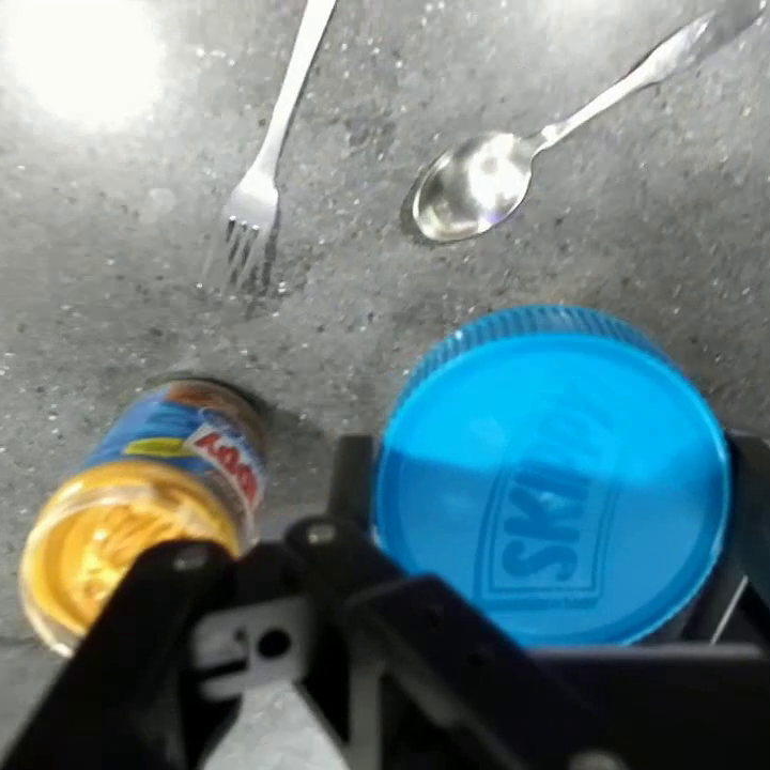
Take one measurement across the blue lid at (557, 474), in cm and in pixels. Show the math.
Physical size ≈ 7.2 cm
Edge pixels: (413, 379), (709, 574)
Size in pixels = √((709 − 413)² + (574 − 379)²) = 354 px
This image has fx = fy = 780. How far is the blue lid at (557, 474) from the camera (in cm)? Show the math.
Depth = focal length × physical size ÷ size in pixels = 780 × 7.2 ÷ 354 = 15.9 cm
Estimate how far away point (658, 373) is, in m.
0.147
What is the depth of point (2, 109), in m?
0.330
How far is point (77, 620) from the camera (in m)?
0.258
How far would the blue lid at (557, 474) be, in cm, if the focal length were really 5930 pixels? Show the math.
Depth = focal length × physical size ÷ size in pixels = 5930 × 7.2 ÷ 354 = 120.6 cm
